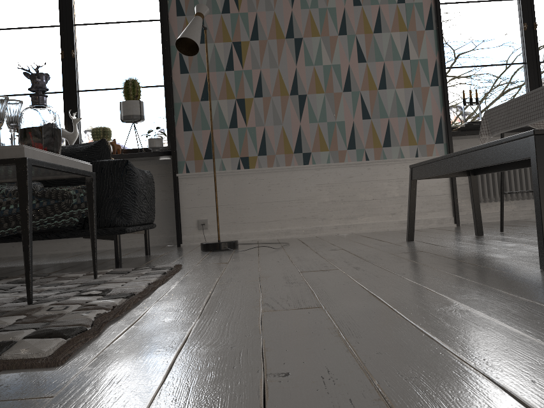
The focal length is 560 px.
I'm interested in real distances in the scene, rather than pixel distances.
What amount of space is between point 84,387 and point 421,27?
4531mm

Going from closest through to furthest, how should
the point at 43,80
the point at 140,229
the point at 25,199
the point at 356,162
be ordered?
1. the point at 25,199
2. the point at 43,80
3. the point at 140,229
4. the point at 356,162

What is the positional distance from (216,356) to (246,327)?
0.74 ft

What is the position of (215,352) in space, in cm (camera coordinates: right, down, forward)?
(-11, 27, 107)

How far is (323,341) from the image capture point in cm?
109

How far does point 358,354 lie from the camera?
3.26 feet

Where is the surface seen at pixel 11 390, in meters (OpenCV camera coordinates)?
(-0.42, 0.30, 0.92)

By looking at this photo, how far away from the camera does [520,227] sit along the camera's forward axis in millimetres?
3978

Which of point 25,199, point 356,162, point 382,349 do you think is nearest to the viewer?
point 382,349

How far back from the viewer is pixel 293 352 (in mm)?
1020

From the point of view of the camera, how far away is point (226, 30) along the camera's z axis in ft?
15.4

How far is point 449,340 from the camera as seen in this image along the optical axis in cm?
103

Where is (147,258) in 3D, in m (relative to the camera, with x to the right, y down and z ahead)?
(-0.77, 0.34, 3.52)

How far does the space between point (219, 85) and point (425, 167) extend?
2210 mm

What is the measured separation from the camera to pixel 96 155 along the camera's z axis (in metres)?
3.61

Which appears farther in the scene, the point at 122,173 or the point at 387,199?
the point at 387,199

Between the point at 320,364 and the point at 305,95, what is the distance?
3.96 metres

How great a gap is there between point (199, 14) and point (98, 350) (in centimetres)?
309

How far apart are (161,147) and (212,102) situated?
1.85ft

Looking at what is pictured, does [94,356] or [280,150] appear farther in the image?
[280,150]

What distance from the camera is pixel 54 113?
228 centimetres

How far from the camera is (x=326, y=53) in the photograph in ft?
15.5

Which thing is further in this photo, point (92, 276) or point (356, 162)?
point (356, 162)
